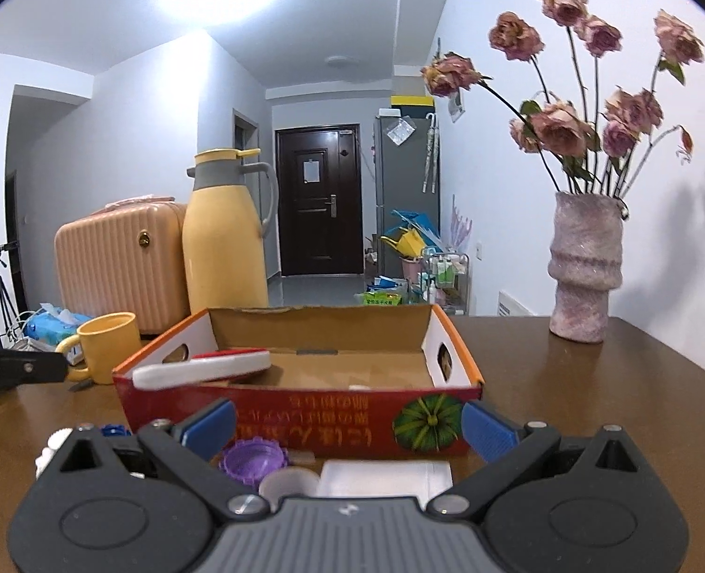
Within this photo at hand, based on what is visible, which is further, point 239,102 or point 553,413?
point 239,102

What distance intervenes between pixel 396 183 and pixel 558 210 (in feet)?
8.53

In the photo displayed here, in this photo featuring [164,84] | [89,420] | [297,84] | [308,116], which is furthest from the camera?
[308,116]

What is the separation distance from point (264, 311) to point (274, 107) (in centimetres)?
488.9

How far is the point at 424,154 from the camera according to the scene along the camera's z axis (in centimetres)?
290.7

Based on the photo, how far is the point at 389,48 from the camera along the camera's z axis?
3111 mm

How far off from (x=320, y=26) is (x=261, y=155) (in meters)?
1.97

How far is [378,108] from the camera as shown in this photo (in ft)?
14.42

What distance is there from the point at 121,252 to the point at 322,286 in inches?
151.04

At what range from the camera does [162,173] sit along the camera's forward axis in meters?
2.56

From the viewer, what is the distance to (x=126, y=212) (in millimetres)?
500

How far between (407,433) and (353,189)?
4.64 metres

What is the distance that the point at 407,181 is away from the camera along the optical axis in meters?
2.97

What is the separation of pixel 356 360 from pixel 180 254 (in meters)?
0.35

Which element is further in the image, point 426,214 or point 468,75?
point 426,214

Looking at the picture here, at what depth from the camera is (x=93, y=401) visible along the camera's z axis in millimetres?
339

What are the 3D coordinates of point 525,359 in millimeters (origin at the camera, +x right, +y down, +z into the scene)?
(246, 99, 444)

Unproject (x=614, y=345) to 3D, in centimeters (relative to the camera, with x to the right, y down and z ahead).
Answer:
(45.0, 8.8, 46.9)

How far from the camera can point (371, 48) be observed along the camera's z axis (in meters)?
3.14

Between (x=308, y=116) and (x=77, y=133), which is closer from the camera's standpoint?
(x=77, y=133)

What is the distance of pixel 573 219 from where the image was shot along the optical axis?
0.46 meters

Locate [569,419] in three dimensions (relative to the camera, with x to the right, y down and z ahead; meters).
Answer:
(0.227, 0.132, 0.292)

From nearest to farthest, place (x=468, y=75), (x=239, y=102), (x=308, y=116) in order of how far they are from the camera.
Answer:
(x=468, y=75) < (x=239, y=102) < (x=308, y=116)
